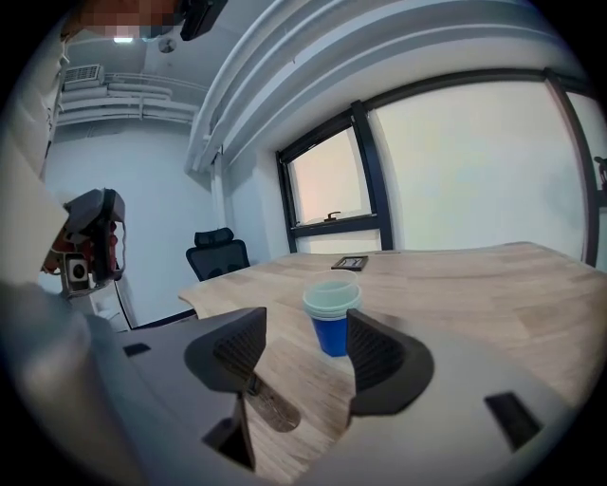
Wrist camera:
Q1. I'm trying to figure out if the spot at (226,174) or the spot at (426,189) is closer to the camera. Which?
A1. The spot at (426,189).

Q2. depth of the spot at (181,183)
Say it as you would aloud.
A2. One thousand five hundred sixty-seven millimetres.

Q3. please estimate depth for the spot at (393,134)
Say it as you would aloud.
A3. Seven hundred seventy-four millimetres.

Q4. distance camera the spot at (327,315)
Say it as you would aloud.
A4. One hundred forty millimetres.

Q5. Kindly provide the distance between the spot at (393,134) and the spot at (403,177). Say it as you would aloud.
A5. Three hundred twenty-nine millimetres.

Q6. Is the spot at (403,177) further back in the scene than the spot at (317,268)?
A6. Yes.

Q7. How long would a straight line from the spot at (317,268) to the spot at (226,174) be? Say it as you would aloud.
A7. One thousand nine hundred twenty-two millimetres.

